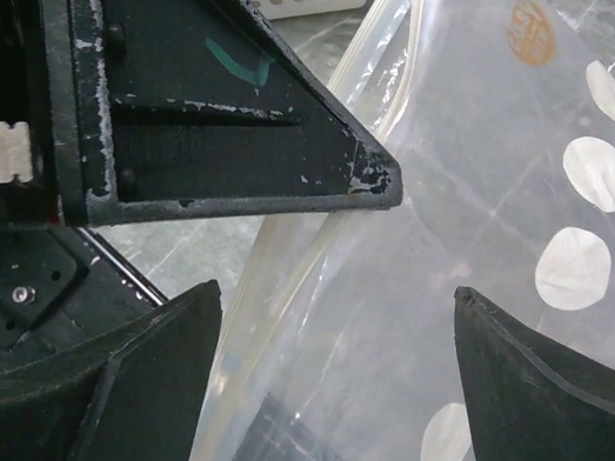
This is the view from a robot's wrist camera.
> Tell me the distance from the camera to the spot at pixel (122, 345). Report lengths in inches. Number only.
3.9
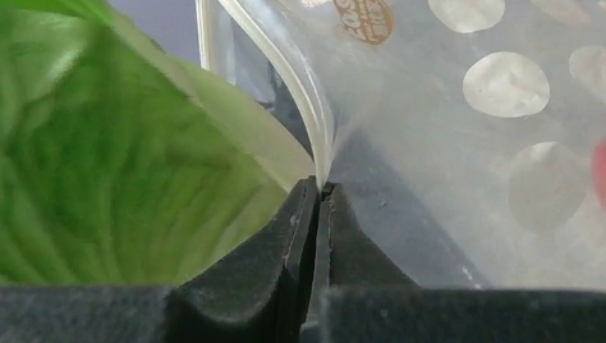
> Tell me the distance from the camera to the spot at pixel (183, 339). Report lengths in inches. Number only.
1.5
